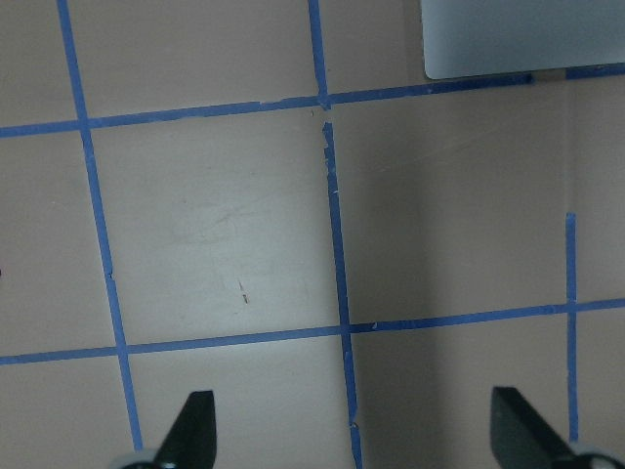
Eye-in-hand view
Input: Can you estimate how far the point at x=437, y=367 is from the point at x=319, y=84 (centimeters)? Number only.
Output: 32.1
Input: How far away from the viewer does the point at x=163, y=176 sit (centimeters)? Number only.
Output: 45.0
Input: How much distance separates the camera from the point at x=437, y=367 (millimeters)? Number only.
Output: 498
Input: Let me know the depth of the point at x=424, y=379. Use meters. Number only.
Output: 0.501
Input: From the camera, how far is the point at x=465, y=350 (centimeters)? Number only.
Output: 49.3
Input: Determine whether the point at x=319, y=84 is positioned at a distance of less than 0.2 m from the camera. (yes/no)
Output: No.
